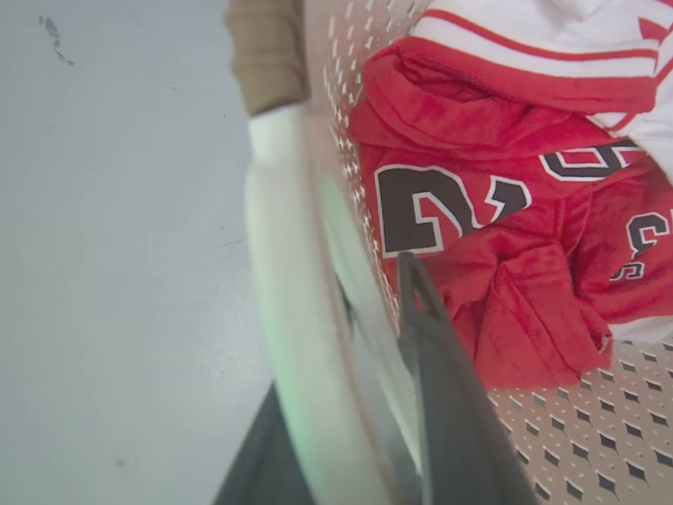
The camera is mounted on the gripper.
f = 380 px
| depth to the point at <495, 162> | 19.1 cm. |
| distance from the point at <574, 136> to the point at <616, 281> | 9.5 cm. |
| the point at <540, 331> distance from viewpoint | 20.8 cm. |
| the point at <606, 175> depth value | 19.0 cm. |
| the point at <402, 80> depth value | 17.9 cm. |
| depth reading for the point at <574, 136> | 18.7 cm. |
